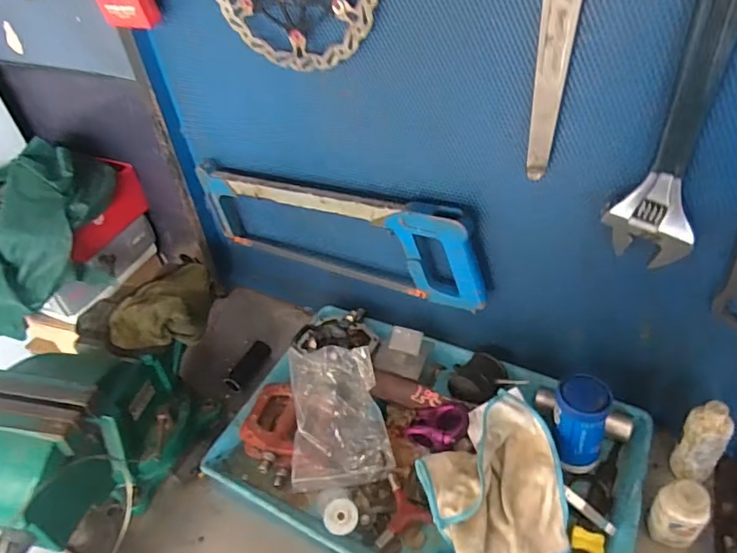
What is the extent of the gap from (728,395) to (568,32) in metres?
0.42

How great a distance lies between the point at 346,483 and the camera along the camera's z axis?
616mm

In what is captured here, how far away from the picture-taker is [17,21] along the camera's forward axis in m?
0.78

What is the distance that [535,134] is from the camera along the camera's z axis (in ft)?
1.52

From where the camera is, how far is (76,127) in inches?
35.87

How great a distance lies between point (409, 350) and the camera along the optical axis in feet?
2.29

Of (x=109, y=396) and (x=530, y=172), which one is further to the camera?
(x=109, y=396)

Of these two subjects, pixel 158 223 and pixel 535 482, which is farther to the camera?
pixel 158 223

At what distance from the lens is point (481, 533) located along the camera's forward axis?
1.712ft

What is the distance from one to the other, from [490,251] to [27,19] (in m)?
0.74

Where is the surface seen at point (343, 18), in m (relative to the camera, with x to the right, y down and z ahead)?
(-0.022, -0.233, 0.479)

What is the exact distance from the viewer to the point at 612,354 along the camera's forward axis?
23.99 inches

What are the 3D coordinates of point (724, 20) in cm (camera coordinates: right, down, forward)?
(23.3, -16.8, 34.7)

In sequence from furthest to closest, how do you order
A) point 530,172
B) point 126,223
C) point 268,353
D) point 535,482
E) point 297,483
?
point 126,223, point 268,353, point 297,483, point 535,482, point 530,172

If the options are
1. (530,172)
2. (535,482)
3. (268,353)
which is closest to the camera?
(530,172)

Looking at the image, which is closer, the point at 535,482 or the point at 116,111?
the point at 535,482

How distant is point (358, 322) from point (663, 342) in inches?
15.16

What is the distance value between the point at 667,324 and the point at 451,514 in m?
0.29

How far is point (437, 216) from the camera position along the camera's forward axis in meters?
0.56

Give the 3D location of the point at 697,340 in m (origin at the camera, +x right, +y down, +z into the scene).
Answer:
(0.333, 0.065, 0.538)

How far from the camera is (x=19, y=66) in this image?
845 millimetres

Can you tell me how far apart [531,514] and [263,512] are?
290mm

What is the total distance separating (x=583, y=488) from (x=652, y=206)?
0.32m
